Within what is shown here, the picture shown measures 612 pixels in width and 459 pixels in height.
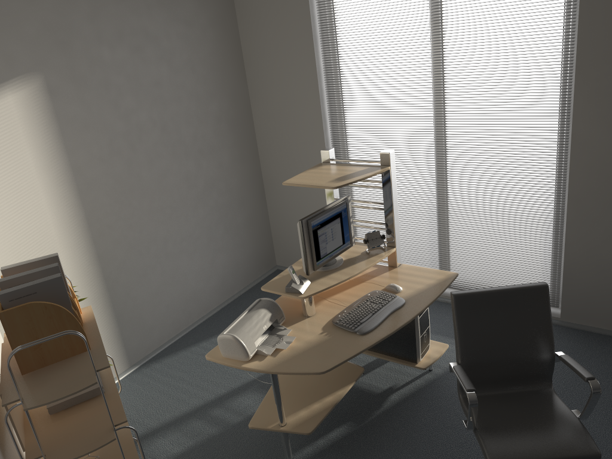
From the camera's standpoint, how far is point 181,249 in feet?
15.0

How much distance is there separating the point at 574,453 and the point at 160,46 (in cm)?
380

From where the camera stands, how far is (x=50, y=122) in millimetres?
3494

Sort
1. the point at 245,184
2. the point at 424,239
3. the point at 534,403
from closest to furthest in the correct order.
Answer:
the point at 534,403
the point at 424,239
the point at 245,184

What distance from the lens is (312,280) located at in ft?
11.1

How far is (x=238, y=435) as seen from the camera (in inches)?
135

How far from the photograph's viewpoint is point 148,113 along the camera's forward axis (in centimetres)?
412

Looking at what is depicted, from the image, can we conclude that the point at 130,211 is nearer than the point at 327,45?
Yes

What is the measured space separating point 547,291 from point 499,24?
2072mm

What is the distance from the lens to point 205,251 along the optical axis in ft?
15.7

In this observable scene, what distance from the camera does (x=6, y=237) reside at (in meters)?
3.35

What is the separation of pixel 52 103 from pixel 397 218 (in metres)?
2.43

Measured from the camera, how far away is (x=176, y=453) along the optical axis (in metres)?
3.35

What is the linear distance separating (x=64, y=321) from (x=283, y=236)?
361 centimetres

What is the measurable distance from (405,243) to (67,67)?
3.01 metres

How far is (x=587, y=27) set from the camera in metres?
3.30

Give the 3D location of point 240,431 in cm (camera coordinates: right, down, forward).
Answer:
(-43, 132, 347)

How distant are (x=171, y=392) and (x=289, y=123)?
253 cm

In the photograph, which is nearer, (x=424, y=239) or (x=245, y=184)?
(x=424, y=239)

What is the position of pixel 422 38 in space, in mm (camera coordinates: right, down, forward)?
(871, -1431, 3973)

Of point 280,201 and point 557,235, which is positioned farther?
point 280,201

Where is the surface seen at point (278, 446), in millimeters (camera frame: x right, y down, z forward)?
(-173, 1350, 3303)

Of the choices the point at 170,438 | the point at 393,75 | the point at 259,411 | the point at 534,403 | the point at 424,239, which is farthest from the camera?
the point at 424,239
